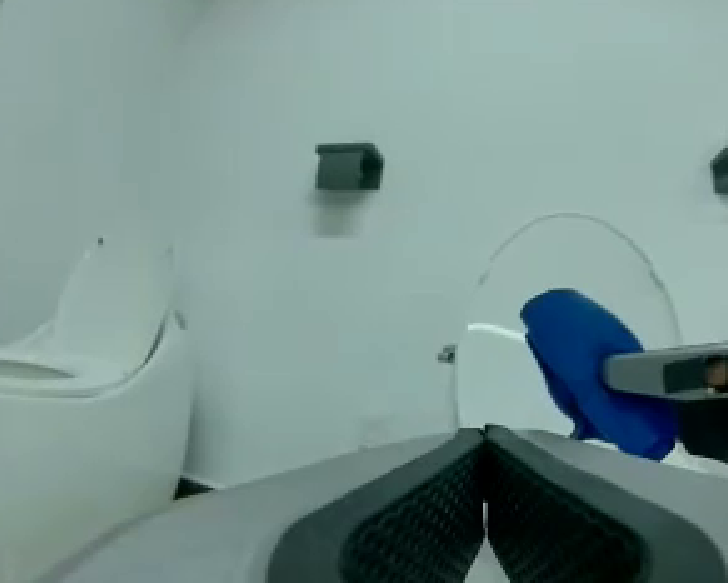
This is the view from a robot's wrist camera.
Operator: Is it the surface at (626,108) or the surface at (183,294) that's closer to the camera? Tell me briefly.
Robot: The surface at (626,108), I think.
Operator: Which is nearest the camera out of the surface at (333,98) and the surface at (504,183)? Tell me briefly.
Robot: The surface at (504,183) is closer to the camera.
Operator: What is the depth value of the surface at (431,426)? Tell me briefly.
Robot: I'd say 88.7 centimetres.
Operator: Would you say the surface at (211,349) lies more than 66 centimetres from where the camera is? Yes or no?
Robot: Yes.
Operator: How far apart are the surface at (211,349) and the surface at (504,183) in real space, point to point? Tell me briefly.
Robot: ~97.0 centimetres
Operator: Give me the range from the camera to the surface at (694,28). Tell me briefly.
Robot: Close to 74.4 centimetres.
